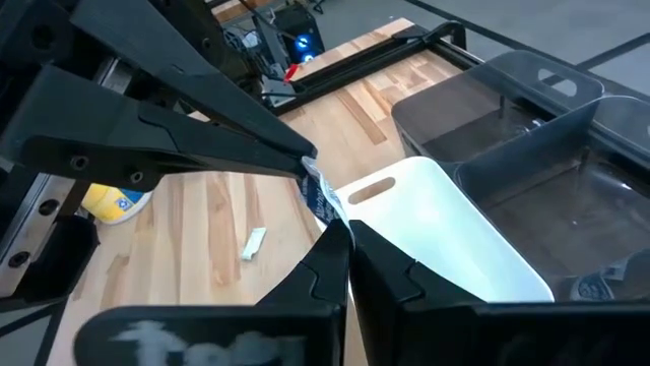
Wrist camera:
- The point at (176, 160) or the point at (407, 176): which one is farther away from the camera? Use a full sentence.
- As for the point at (176, 160) and the point at (407, 176), the farther away is the point at (407, 176).
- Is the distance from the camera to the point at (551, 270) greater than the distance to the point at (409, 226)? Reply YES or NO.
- NO
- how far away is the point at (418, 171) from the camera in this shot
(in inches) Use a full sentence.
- As far as I can tell, the point at (418, 171) is 14.1 inches from the camera.
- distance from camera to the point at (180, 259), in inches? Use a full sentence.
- The camera's distance to the point at (180, 259) comes out to 18.6 inches.
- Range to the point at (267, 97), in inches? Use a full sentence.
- The scene depth at the point at (267, 97) is 25.8 inches.
